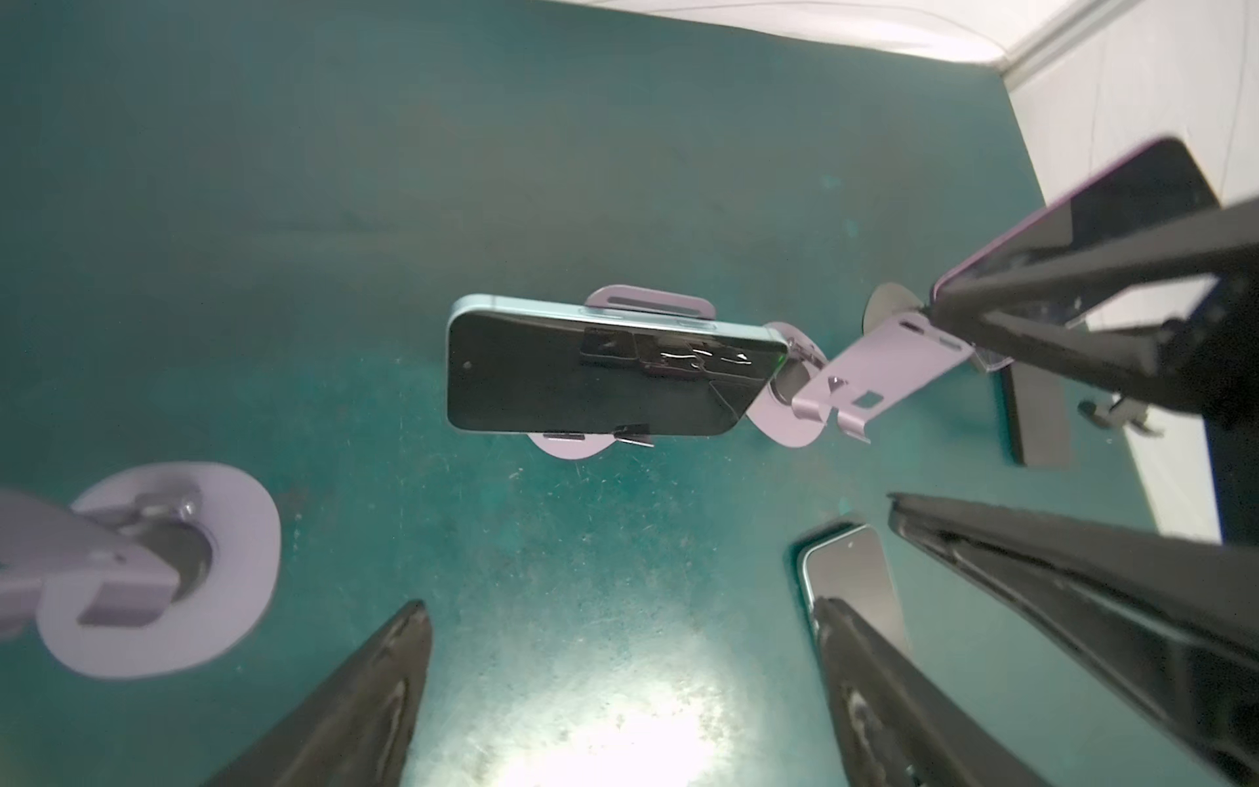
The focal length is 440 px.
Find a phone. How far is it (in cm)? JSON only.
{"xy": [548, 367], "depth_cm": 17.9}
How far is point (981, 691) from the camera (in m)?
0.334
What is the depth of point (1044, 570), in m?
0.102
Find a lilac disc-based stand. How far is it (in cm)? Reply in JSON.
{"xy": [902, 353], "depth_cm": 23.6}
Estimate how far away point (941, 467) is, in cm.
36.5
